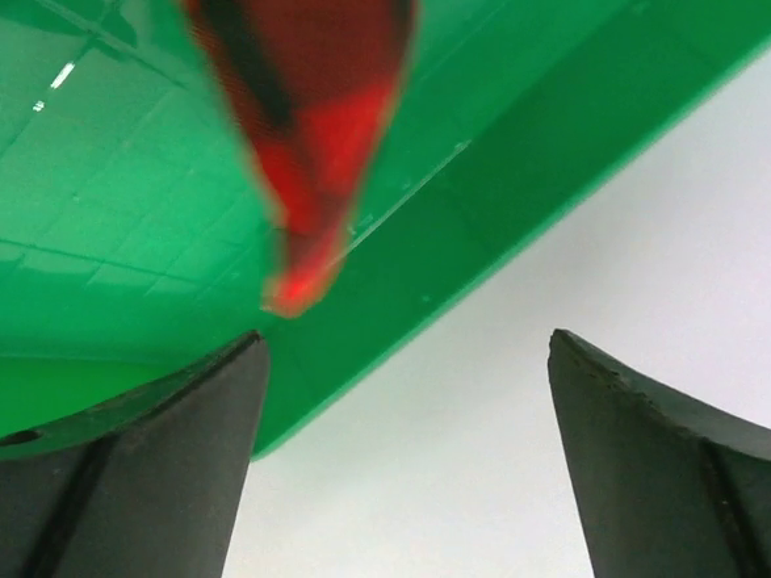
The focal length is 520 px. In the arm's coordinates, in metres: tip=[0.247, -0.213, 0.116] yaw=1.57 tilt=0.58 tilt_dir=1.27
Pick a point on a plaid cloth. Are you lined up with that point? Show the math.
Plaid cloth: at (305, 29)
Going straight down, the gripper lands at: (263, 118)
Offset right in the image ≈ 0.008 m
Offset up in the image ≈ 0.060 m
Image right, in the arm's axes = (cos(yaw), sin(yaw)) = (cos(1.57), sin(1.57)) = (0.001, 1.000)
Image up, in the arm's axes = (-sin(yaw), cos(yaw)) = (-1.000, 0.001)
Move = offset right × image right + offset up × image up = 0.008 × (0.001, 1.000) + 0.060 × (-1.000, 0.001) = (-0.060, 0.008) m
Target = tip + move = (0.247, -0.213) + (-0.060, 0.008) = (0.187, -0.205) m
Length of the move = √((-0.060)² + 0.008²) = 0.061 m
Lined up (within 0.02 m)? 0.061 ≥ 0.02, so no
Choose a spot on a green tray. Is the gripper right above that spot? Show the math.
Green tray: at (558, 58)
Going straight down, the gripper lands at: (263, 118)
Offset right in the image ≈ 0.146 m
Offset up in the image ≈ -0.025 m (as if seen from straight overhead; perspective puts the point's pixel above the landing spot)
Image right, in the arm's axes = (cos(yaw), sin(yaw)) = (cos(1.57), sin(1.57)) = (0.001, 1.000)
Image up, in the arm's axes = (-sin(yaw), cos(yaw)) = (-1.000, 0.001)
Move = offset right × image right + offset up × image up = 0.146 × (0.001, 1.000) + (-0.025) × (-1.000, 0.001) = (0.025, 0.146) m
Target = tip + move = (0.247, -0.213) + (0.025, 0.146) = (0.272, -0.067) m
Length of the move = √(0.025² + 0.146²) = 0.148 m
Lined up (within 0.02 m)? 0.148 ≥ 0.02, so no
